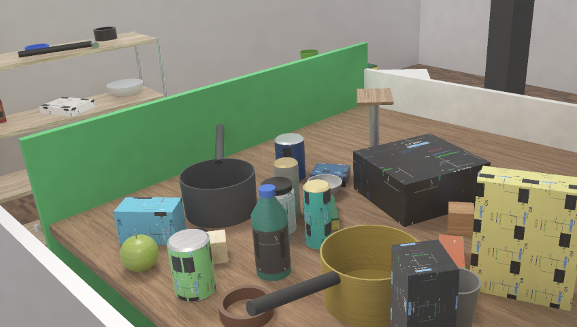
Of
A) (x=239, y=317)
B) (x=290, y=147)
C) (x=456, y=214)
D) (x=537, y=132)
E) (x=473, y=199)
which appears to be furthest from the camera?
(x=537, y=132)

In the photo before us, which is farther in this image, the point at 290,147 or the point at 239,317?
the point at 290,147

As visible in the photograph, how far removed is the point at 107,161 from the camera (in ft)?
4.413

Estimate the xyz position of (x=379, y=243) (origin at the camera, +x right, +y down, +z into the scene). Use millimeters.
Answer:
(164, 144, 1016)

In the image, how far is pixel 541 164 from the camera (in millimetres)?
1423

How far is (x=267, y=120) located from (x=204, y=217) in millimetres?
531

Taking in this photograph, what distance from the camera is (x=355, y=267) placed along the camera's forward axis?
3.401 ft

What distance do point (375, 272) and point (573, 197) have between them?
35.9 centimetres

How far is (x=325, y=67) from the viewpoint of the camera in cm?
178.7

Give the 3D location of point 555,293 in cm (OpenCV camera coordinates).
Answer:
(43.0, 21.0, 90.4)

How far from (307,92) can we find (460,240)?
83.6cm

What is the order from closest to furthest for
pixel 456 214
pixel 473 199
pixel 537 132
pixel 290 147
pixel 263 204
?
pixel 263 204 < pixel 456 214 < pixel 473 199 < pixel 290 147 < pixel 537 132

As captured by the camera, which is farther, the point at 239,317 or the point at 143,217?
the point at 143,217

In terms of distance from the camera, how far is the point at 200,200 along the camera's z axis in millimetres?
1201

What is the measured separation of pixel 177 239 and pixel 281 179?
0.280 metres

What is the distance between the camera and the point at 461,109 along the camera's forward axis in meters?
1.689

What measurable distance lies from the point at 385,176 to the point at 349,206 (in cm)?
12.3

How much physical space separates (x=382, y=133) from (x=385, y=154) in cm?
41.5

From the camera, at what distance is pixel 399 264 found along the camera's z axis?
29.19 inches

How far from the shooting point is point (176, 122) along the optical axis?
1.453m

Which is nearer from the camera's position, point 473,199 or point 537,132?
point 473,199

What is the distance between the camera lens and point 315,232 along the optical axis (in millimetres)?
1098

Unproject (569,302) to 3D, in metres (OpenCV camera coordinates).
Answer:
(0.450, 0.223, 0.899)
